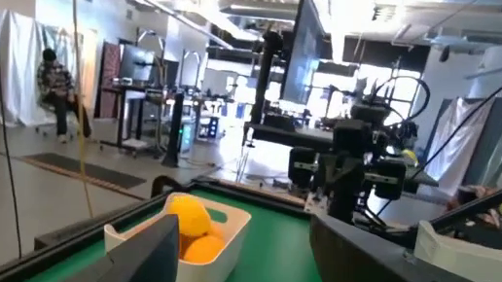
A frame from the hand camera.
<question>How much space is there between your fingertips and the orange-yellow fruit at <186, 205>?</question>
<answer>I estimate 33.5 centimeters.</answer>
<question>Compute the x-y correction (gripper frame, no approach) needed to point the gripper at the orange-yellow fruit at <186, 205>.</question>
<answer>Move the gripper 5.2 centimeters to the left and 13.1 centimeters down.</answer>
